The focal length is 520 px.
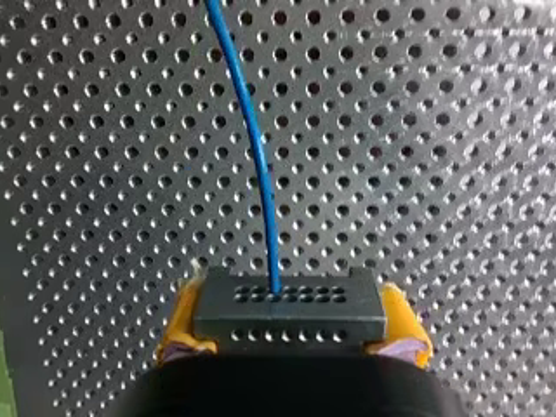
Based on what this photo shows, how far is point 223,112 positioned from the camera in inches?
13.25

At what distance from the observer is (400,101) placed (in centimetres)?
32.6

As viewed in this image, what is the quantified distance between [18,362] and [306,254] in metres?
0.25

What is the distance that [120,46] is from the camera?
12.86 inches

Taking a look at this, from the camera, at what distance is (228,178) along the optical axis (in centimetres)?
35.3

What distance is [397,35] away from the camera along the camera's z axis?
314mm

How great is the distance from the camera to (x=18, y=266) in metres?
0.39

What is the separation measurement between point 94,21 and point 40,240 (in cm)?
15.9

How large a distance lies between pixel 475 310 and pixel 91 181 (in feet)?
0.94

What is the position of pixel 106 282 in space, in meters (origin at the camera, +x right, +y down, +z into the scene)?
(-0.127, 0.055, 0.388)

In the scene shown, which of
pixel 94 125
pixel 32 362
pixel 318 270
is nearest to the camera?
pixel 94 125

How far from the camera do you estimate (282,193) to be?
354mm

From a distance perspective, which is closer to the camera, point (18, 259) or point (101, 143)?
point (101, 143)

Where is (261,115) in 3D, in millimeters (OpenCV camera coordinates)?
(-11, -59, 336)

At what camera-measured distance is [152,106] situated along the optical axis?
339 millimetres

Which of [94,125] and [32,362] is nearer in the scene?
[94,125]

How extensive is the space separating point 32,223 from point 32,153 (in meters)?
0.05

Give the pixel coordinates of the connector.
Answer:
(291, 308)
